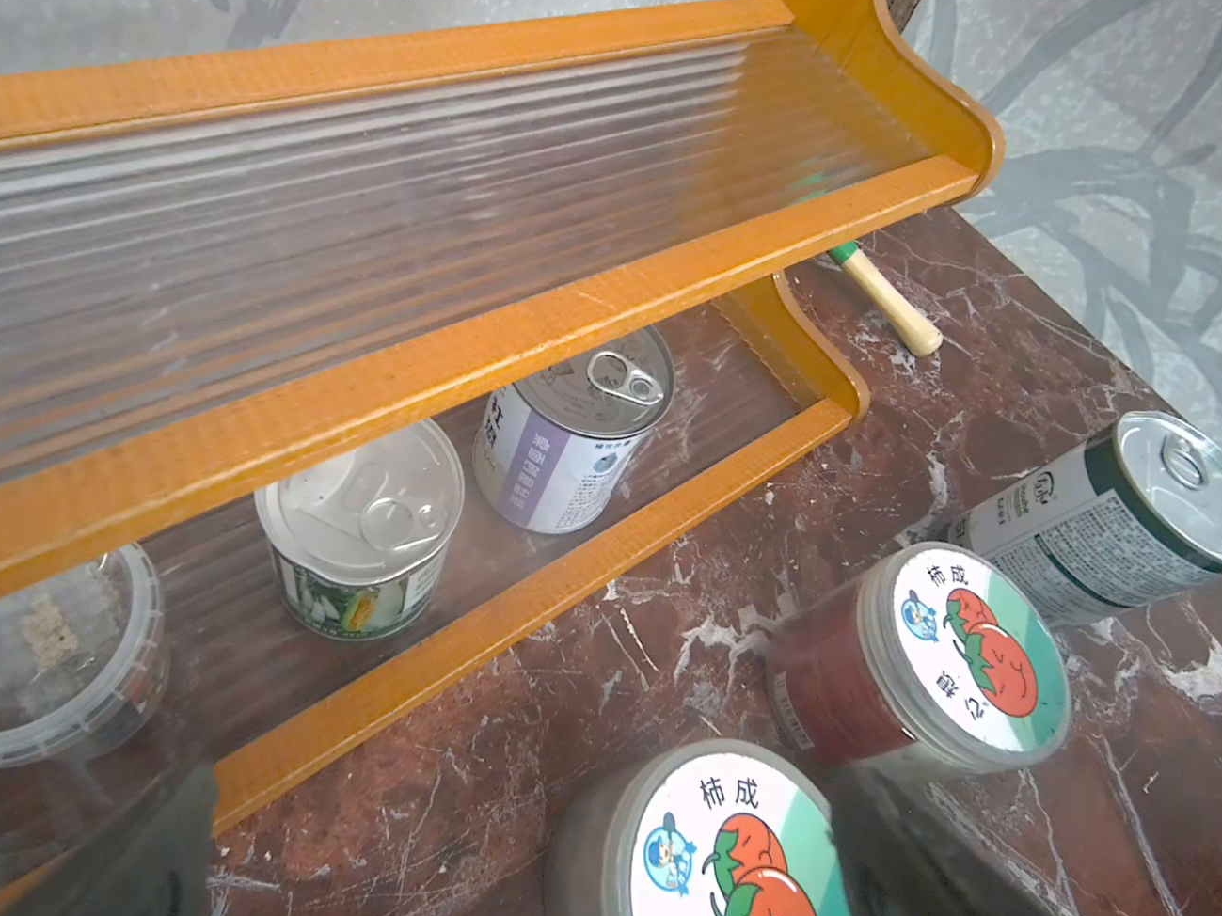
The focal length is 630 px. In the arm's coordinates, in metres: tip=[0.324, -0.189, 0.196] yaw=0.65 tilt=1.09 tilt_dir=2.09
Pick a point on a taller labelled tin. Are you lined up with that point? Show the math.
Taller labelled tin: at (567, 424)
Spot straight below the gripper: (410, 867)
Offset right in the image ≈ 0.040 m
Offset up in the image ≈ 0.133 m
Image right, in the arm's axes = (cos(yaw), sin(yaw)) = (cos(0.65), sin(0.65)) = (0.796, 0.605)
Image up, in the arm's axes = (-sin(yaw), cos(yaw)) = (-0.605, 0.796)
Move = offset right × image right + offset up × image up = 0.040 × (0.796, 0.605) + 0.133 × (-0.605, 0.796) = (-0.049, 0.130) m
Goal = tip + move = (0.324, -0.189) + (-0.049, 0.130) = (0.275, -0.059) m
Distance to move = √((-0.049)² + 0.130²) = 0.139 m
Lined up (within 0.02 m)? 0.139 ≥ 0.02, so no
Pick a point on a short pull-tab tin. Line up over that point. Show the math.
Short pull-tab tin: at (618, 377)
Spot straight below the gripper: (410, 867)
Offset right in the image ≈ 0.064 m
Offset up in the image ≈ 0.160 m
Image right, in the arm's axes = (cos(yaw), sin(yaw)) = (cos(0.65), sin(0.65)) = (0.796, 0.605)
Image up, in the arm's axes = (-sin(yaw), cos(yaw)) = (-0.605, 0.796)
Move = offset right × image right + offset up × image up = 0.064 × (0.796, 0.605) + 0.160 × (-0.605, 0.796) = (-0.046, 0.166) m
Goal = tip + move = (0.324, -0.189) + (-0.046, 0.166) = (0.278, -0.023) m
Distance to move = √((-0.046)² + 0.166²) = 0.172 m
Lined up to begin with (within 0.02 m)? 0.172 ≥ 0.02, so no
